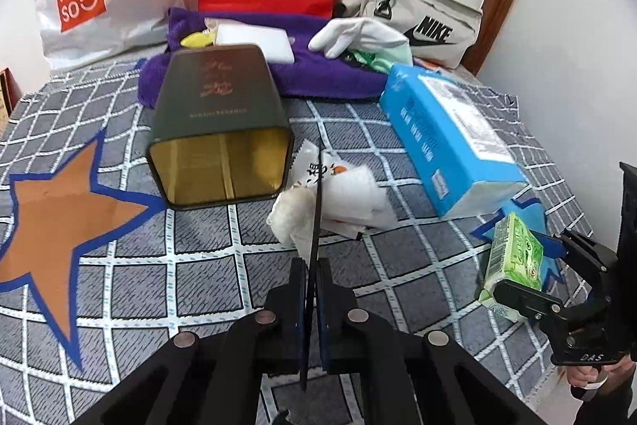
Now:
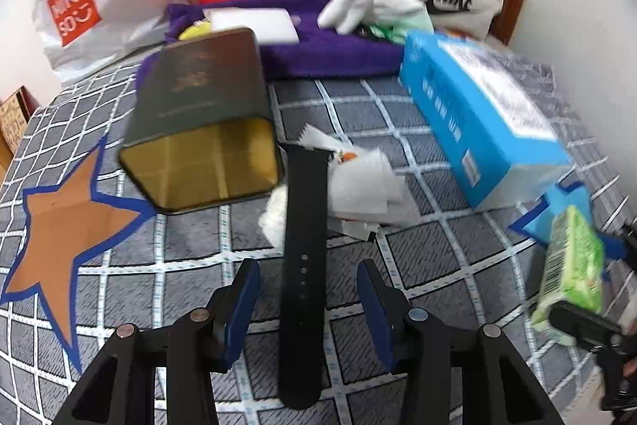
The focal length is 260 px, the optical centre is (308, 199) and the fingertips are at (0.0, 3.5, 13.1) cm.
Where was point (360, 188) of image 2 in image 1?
[350, 196]
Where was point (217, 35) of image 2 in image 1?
[229, 48]
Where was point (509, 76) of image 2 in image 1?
[476, 107]
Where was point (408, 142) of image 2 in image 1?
[387, 160]
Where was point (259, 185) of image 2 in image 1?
[263, 188]
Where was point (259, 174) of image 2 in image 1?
[264, 179]
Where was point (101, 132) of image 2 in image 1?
[98, 125]
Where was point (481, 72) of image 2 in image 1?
[453, 104]
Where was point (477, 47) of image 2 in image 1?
[450, 80]
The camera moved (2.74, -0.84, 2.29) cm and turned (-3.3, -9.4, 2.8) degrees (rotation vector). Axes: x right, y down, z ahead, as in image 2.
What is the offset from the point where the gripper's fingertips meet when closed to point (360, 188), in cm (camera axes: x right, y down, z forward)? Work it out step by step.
In image 1: (350, 196)
Lens distortion: small
With the camera's turn undone = (350, 196) rotated by (3.3, 9.4, -2.8) degrees = (395, 177)
Disparity in x = 395 - 360 = 35 px
Pixels from centre = 395 - 308 = 87 px
Depth = (focal length * move right - pixels from centre * move ahead) / disparity = (260 * 2.74 - 87 * 2.29) / 35 = (712.4 - 199.23) / 35 = 513.17 / 35 = 14.7 cm
Right of the camera = (x - centre x) * depth / focal length = (360 - 308) * 14.7 / 260 = 2.9 cm
Down from the camera = (y - centre y) * depth / focal length = (188 - 199) * 14.7 / 260 = -0.6 cm
From the fingertips = (right, down, depth) - fingertips = (2.9, -0.6, 14.7) - (0.0, 3.5, 13.1) = (2.9, -4.1, 1.6) cm
Between the fingers? no
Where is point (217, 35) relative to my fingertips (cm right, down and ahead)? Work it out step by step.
In image 1: (229, 48)
Lens distortion: too large to triangulate
Depth by eye ≈ 15.4 cm
Right of the camera ≈ -6.7 cm
Down from the camera ≈ -12.1 cm
From the fingertips = (right, down, depth) - fingertips = (-6.7, -12.1, 15.4) - (0.0, 3.5, 13.1) = (-6.7, -15.6, 2.3) cm
Between the fingers? no
